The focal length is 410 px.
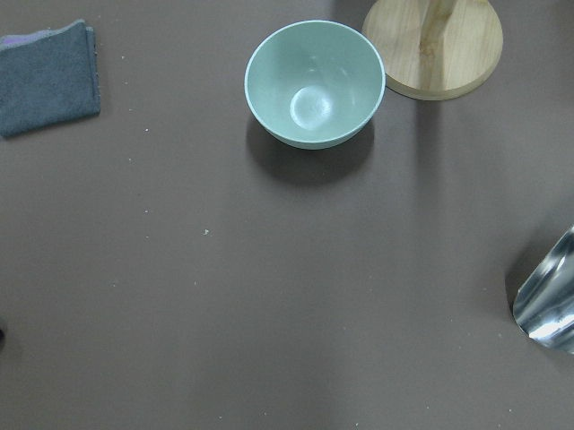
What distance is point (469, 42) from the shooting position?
44.2cm

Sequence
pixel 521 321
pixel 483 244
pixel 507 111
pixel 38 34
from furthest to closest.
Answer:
pixel 38 34
pixel 507 111
pixel 483 244
pixel 521 321

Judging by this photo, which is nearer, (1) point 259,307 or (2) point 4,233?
(1) point 259,307

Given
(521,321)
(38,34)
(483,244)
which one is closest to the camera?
(521,321)

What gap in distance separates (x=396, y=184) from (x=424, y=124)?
2.85 inches

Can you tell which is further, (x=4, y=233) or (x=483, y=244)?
(x=4, y=233)

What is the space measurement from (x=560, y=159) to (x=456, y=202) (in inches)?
4.42

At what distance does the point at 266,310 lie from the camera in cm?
40.1

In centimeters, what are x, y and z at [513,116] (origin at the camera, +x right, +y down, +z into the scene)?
(23.3, -10.0, 42.9)

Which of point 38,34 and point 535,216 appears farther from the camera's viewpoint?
point 38,34

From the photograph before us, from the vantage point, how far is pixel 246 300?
404mm

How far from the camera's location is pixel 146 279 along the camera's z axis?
1.373 ft

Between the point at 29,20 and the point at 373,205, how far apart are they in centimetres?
48.1

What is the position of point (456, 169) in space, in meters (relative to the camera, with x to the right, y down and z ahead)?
(0.171, -0.045, 0.419)

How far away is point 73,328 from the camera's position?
41.2cm

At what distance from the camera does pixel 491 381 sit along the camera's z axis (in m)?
0.368

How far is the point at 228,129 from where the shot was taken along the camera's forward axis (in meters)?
0.453

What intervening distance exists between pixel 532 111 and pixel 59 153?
0.511 metres

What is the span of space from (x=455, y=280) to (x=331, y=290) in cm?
11.7

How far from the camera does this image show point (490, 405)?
363 millimetres

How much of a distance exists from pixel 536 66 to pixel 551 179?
0.418 ft

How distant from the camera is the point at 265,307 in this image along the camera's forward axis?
40.1 cm

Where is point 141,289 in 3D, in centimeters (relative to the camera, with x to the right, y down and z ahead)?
(-14.7, 7.6, 41.6)
